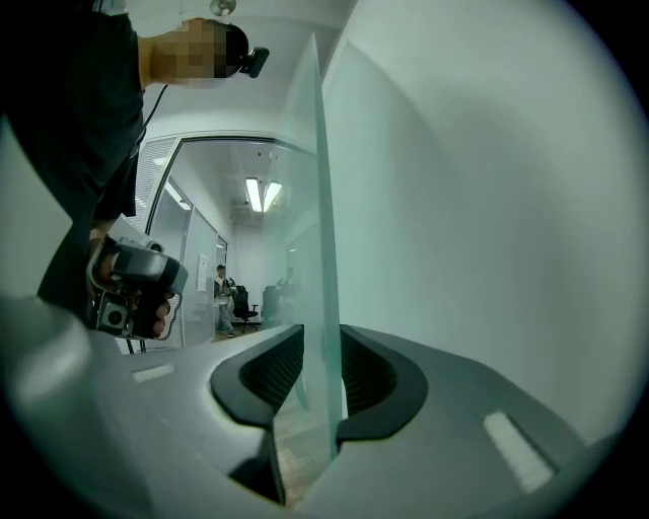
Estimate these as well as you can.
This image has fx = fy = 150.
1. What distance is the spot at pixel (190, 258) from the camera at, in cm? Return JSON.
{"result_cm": 166.1}
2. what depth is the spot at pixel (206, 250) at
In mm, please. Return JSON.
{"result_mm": 2178}
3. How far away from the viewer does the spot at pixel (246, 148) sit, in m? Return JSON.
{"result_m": 2.094}
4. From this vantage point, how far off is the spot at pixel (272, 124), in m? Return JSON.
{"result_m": 0.971}
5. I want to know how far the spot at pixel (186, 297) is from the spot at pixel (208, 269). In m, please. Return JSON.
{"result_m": 0.837}
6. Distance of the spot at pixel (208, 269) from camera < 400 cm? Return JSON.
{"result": true}
